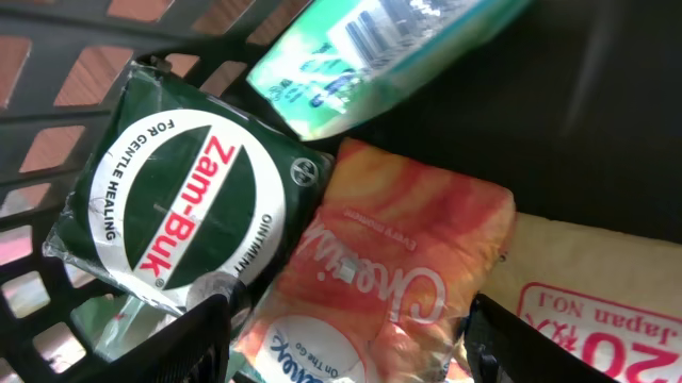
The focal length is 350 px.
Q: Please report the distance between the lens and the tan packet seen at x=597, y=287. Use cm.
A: Around 9.5 centimetres
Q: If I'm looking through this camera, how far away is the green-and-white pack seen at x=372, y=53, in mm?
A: Around 85 millimetres
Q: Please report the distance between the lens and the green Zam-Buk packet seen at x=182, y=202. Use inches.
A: Around 3.8 inches
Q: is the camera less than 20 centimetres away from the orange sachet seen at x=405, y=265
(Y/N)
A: Y
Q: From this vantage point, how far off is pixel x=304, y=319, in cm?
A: Around 9.0 centimetres
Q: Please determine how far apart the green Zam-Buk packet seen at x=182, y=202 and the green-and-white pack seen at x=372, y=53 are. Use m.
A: Around 0.066 metres
